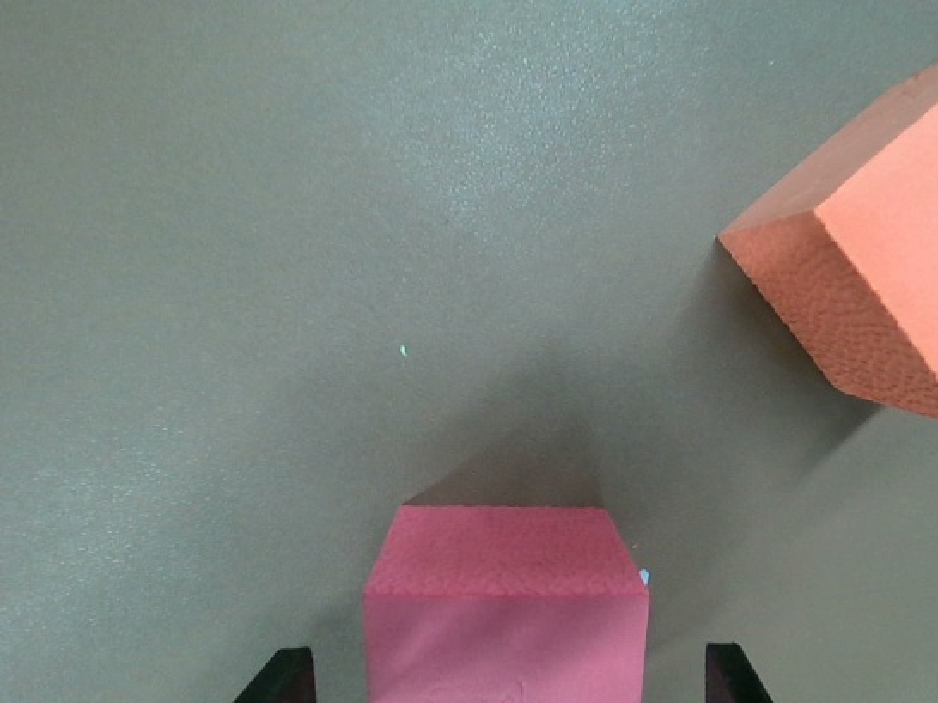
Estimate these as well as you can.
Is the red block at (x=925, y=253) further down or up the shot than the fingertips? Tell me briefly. In the shot, the red block at (x=925, y=253) appears further up.
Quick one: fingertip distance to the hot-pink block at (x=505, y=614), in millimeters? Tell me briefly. Distance is 38 mm.
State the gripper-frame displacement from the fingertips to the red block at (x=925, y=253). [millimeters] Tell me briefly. 84 mm right, 95 mm up and 24 mm back.
